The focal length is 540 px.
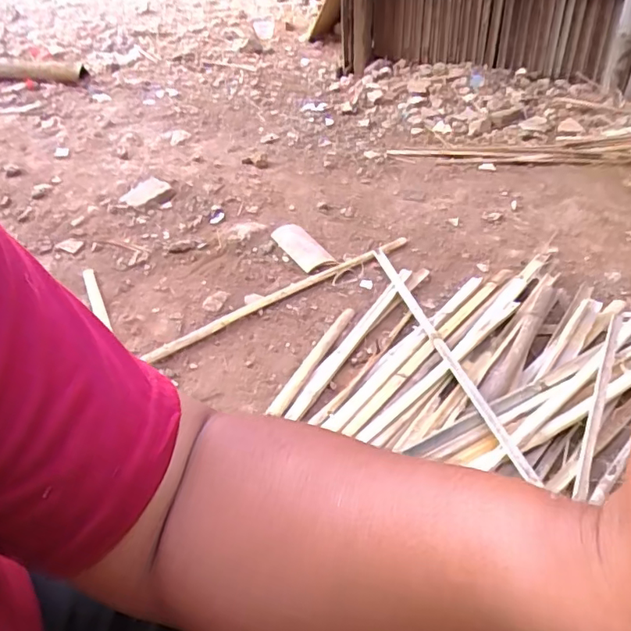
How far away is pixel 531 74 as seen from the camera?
213.8cm

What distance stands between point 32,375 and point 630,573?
222 millimetres

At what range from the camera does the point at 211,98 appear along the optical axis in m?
2.322

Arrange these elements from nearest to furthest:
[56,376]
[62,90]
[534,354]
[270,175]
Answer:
[56,376], [534,354], [270,175], [62,90]

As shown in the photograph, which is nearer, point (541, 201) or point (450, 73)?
point (541, 201)

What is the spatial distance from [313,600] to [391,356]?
0.843m

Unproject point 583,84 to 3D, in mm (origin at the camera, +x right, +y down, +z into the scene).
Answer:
(1019, -877, 2069)

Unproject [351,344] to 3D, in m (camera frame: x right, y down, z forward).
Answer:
(0.071, 0.058, 1.082)

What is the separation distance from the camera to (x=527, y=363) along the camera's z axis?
1.035 metres

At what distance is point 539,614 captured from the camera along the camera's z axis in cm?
15.1

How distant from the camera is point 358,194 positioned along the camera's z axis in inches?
64.35

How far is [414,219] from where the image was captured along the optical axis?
1485mm

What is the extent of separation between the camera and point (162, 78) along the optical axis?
8.378ft

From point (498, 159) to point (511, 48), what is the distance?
84.4cm

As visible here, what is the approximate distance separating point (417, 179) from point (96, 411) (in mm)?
1612

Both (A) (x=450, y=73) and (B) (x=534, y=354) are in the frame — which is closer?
(B) (x=534, y=354)

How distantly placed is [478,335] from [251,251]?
0.611 meters

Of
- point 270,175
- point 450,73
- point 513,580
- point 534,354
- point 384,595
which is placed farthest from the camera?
point 450,73

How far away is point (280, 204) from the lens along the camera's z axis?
5.183 ft

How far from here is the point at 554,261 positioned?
125.3cm

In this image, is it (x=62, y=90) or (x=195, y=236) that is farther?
(x=62, y=90)

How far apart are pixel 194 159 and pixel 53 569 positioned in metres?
1.715

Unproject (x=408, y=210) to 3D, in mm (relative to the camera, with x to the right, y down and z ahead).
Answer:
(264, -297, 1539)
